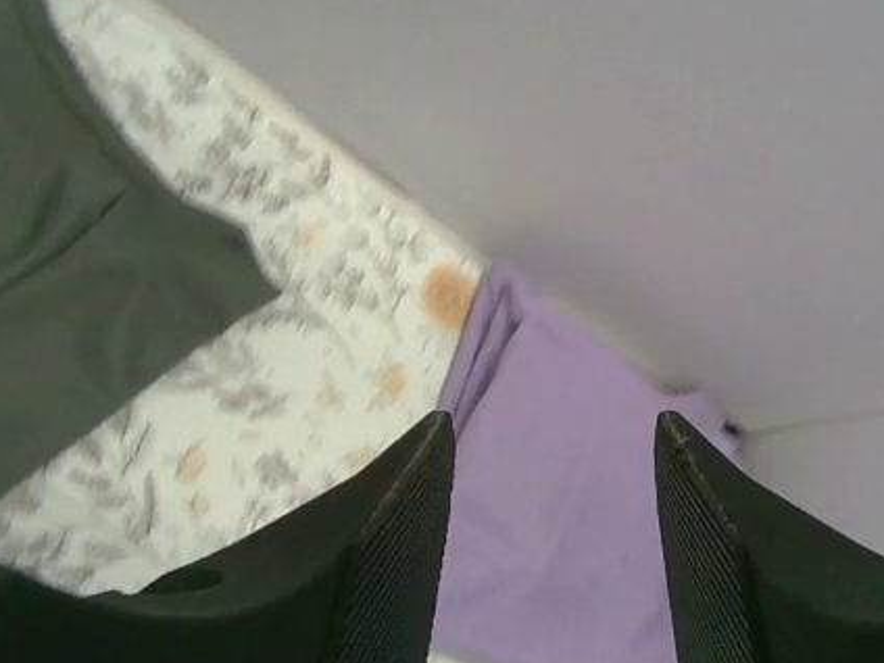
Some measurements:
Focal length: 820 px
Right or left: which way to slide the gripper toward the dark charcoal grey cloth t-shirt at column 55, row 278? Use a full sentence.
Horizontally, the dark charcoal grey cloth t-shirt at column 55, row 278 is offset from the gripper to the left.
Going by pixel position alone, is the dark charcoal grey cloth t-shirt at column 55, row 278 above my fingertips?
Yes.
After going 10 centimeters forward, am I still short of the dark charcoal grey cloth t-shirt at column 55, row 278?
Yes
